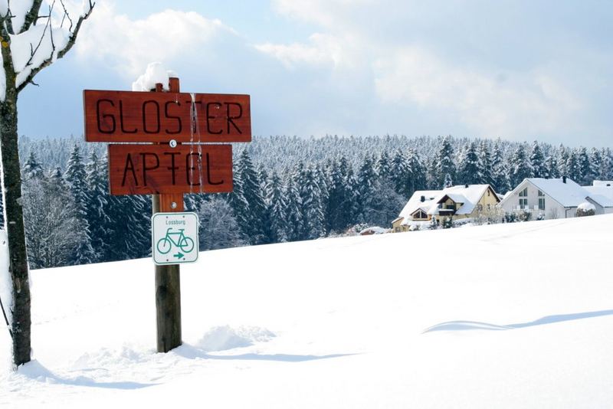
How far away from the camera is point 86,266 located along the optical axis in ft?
55.3

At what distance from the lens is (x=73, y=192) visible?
42.5m

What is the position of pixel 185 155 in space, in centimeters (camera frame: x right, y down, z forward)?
(-160, -66, 689)

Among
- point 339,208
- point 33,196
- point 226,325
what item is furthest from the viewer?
point 339,208

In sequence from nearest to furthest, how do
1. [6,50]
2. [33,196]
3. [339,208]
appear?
[6,50], [33,196], [339,208]

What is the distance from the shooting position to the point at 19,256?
5.86 metres

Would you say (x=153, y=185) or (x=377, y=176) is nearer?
(x=153, y=185)

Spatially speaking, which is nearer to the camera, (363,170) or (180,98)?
(180,98)

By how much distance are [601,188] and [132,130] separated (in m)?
67.6

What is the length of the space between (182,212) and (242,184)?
5190 cm

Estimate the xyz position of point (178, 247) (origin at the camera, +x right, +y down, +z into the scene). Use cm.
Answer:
(-167, 56, 675)

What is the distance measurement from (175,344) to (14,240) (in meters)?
2.24

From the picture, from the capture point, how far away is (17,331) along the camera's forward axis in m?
5.76

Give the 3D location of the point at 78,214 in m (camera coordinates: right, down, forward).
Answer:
(-18.19, 0.83, 41.41)

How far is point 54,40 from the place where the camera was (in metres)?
6.14

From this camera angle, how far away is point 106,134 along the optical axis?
656 centimetres

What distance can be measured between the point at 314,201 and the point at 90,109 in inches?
2450

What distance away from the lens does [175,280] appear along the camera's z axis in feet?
22.4

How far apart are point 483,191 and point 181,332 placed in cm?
6040

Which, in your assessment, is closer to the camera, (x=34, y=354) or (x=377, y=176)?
(x=34, y=354)

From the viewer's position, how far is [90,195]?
1724 inches

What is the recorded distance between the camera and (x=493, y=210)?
5381 cm

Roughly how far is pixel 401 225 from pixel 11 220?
61.7m
